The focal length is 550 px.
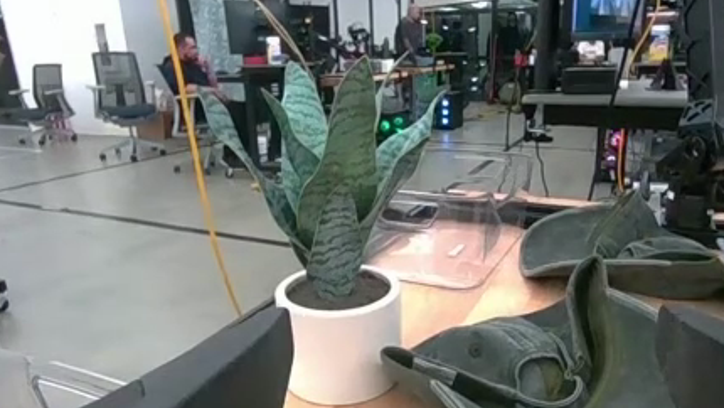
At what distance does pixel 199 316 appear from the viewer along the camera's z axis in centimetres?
240.7

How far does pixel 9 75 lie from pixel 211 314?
15.980 feet

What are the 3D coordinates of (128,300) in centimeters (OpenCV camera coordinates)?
(-106.3, 44.9, 260.6)

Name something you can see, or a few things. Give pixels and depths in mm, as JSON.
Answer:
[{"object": "green hat", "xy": [564, 383], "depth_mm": 365}]

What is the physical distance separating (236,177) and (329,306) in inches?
183.98

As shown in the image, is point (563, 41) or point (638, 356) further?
point (563, 41)

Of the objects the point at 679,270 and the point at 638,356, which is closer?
the point at 638,356

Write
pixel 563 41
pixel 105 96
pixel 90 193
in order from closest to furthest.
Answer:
pixel 563 41 < pixel 90 193 < pixel 105 96

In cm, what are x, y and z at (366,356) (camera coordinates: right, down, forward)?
(0.4, 10.9, 38.8)

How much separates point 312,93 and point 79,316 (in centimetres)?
241.7

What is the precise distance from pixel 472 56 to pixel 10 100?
4734 mm

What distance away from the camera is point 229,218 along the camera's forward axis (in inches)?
149.18

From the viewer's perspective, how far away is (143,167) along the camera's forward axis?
533.0cm

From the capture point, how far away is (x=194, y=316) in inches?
94.91

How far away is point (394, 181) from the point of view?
386 mm

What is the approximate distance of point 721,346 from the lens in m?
0.08

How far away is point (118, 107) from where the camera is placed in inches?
226.69

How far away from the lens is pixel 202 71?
465.2 cm
